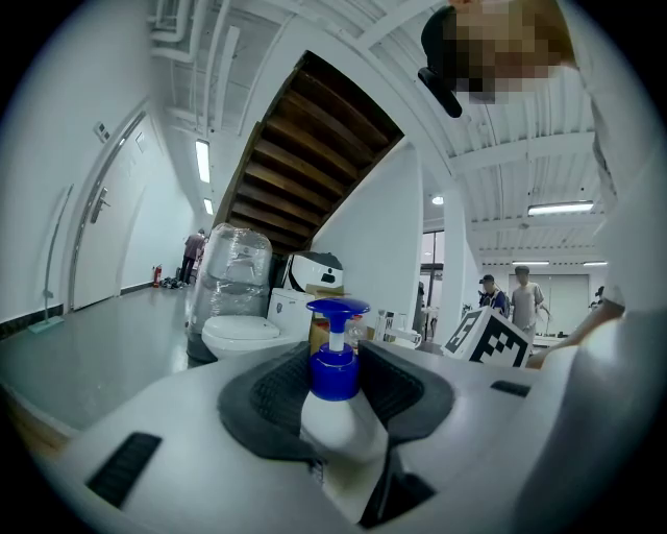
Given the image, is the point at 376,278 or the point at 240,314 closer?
the point at 240,314

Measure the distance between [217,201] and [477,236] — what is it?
6594 mm

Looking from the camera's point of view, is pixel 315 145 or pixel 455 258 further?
pixel 455 258

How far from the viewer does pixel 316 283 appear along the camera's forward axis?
1.385m

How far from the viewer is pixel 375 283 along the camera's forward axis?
140.8 centimetres

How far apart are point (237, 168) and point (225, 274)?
1471 mm

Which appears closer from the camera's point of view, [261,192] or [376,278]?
[376,278]

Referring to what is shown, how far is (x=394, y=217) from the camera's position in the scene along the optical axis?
55.62 inches

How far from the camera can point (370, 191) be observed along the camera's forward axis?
175.6cm

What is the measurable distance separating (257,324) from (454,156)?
271.0 cm

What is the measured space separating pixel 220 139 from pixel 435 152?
2.813 metres

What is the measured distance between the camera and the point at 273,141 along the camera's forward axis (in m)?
1.315

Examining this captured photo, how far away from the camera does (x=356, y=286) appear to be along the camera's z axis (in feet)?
5.159

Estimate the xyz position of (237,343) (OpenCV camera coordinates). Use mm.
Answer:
(-501, 406, 690)

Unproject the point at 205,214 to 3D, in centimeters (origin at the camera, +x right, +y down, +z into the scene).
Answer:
(-376.7, -151.1, 375.2)

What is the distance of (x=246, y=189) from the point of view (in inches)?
63.11

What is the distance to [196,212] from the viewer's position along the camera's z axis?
356.6 cm
